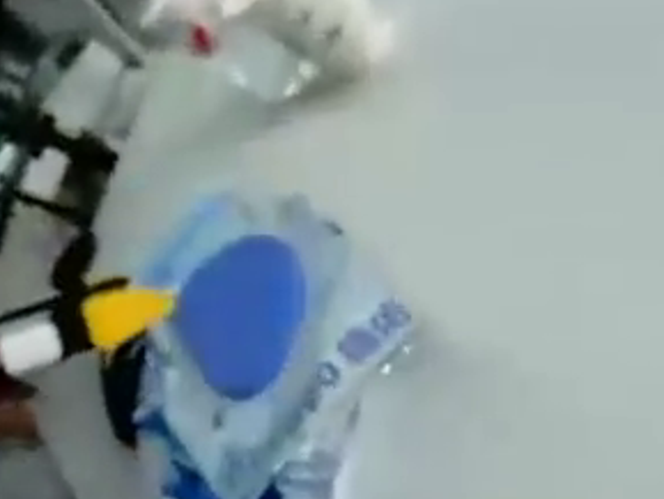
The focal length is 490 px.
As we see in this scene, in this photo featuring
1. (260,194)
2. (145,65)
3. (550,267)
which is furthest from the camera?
(145,65)

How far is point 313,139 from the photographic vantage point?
11.56 inches

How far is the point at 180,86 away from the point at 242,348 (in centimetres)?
42.0

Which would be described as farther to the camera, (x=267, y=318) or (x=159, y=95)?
(x=159, y=95)

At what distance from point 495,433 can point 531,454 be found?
0.02 metres

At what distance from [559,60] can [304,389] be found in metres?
0.17

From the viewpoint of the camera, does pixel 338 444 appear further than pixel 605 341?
Yes

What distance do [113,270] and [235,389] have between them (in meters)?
0.33

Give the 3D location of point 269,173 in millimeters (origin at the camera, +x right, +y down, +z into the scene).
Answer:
(-39, -50, 313)

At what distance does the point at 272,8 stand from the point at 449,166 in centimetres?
12.0

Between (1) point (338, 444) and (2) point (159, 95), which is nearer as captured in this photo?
(1) point (338, 444)

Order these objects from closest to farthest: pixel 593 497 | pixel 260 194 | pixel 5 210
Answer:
pixel 593 497, pixel 260 194, pixel 5 210

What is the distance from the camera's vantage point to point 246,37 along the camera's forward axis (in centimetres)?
28.4

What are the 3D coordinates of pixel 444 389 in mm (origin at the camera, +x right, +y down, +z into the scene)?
(43, 49, 172)

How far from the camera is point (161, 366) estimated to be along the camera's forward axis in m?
0.25

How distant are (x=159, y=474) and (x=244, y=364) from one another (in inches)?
5.27

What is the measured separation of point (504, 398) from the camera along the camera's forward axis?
0.15 meters

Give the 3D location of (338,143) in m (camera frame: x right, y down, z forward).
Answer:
(0.006, -0.060, 0.273)

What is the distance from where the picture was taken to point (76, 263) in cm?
54.2

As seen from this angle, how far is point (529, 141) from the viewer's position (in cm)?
18.6

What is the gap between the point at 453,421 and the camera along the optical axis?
164mm

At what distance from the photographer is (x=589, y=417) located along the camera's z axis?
0.432 feet

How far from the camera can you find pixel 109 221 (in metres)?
0.54
